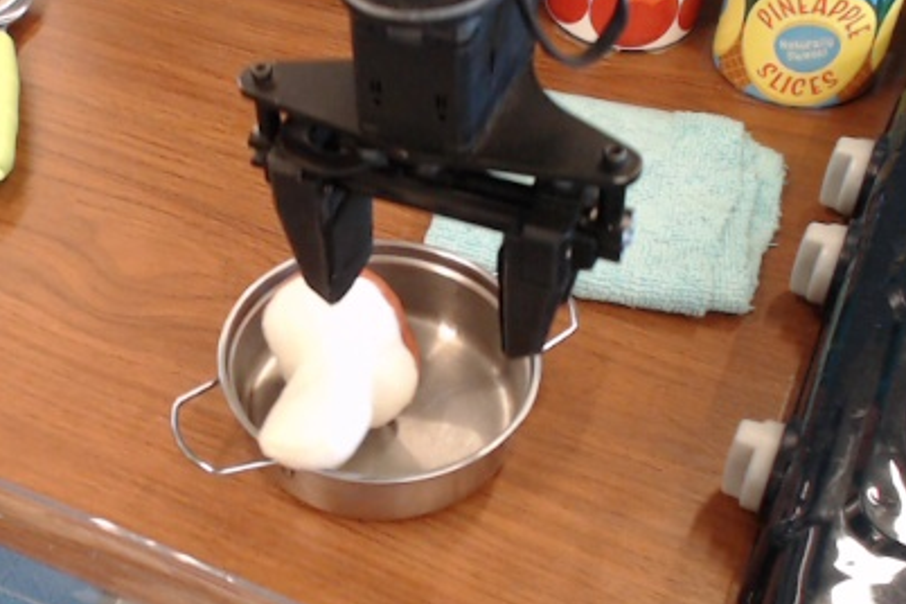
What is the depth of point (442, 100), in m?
0.307
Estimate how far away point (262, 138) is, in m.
0.356
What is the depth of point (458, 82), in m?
0.301
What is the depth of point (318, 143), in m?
0.347
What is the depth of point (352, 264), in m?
0.382
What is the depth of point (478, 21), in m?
0.296
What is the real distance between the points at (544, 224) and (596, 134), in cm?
2.4
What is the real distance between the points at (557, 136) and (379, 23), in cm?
5.7
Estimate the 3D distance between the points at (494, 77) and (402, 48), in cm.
2.8
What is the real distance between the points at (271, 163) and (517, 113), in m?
0.063
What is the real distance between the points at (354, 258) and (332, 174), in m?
0.038
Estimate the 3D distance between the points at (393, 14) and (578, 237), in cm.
7.7
